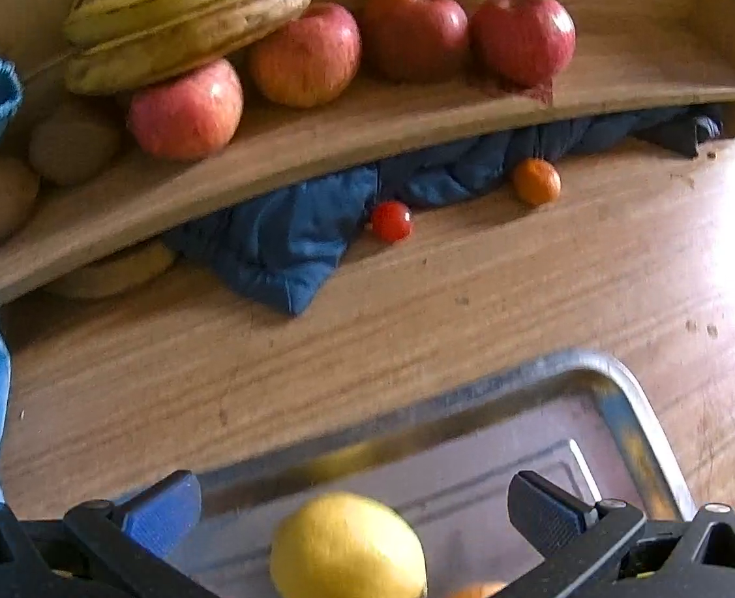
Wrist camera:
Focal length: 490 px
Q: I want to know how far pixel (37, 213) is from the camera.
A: Estimated at 24.4cm.
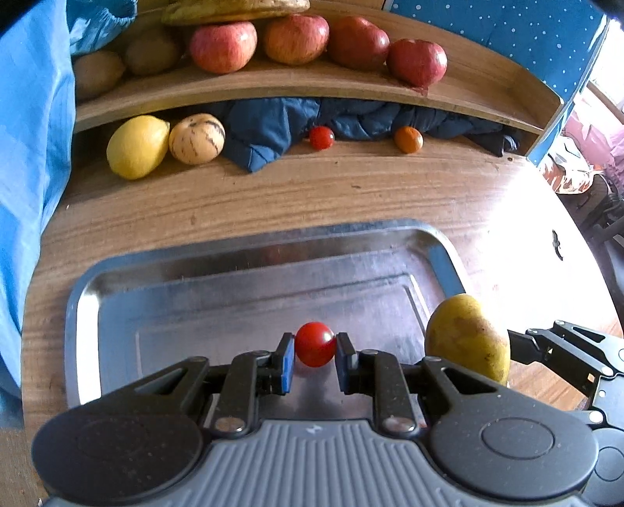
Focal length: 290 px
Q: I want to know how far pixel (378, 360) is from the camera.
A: Estimated at 9.5cm.
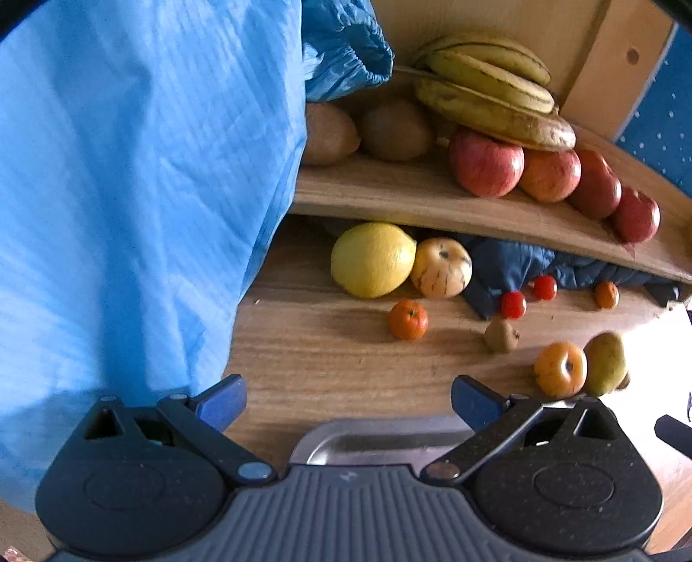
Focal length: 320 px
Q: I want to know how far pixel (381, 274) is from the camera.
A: Estimated at 22.2cm.
